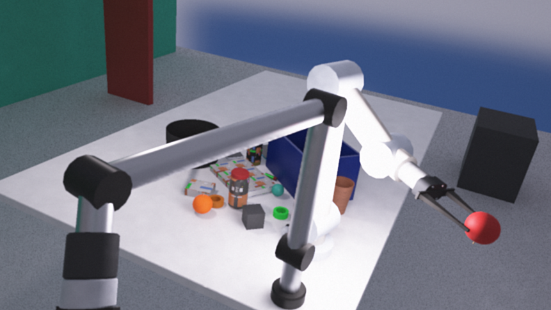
What is the direct line distance between the point at (444, 186) and the cup at (342, 193) in m? Tell me briefly. Answer: Roughly 0.42 m in a straight line.
Between the cup at (342, 193) and the point at (173, 295), how much farther out is the latter in m? Tell me briefly. Answer: By about 0.81 m.
Judging from the image, how far is the point at (185, 195) from the ball at (278, 189) in m? Tell me briefly. Answer: They're about 0.30 m apart.
Give me the depth of the block at (253, 216). I need it in m. Tell me briefly. Answer: It's roughly 1.29 m from the lens.
